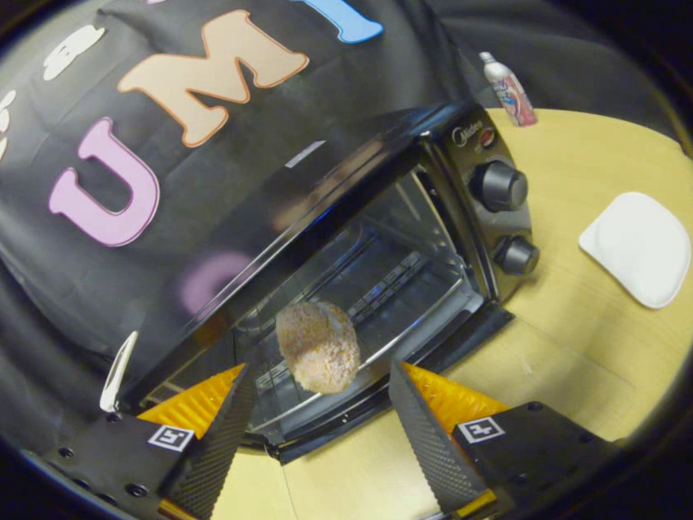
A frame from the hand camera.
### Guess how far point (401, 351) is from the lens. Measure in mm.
214 millimetres

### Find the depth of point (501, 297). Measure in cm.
20 centimetres

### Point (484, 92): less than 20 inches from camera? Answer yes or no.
No

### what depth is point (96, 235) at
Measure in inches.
17 inches

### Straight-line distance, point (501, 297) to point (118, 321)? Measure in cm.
85 centimetres

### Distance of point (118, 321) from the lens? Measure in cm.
54 centimetres

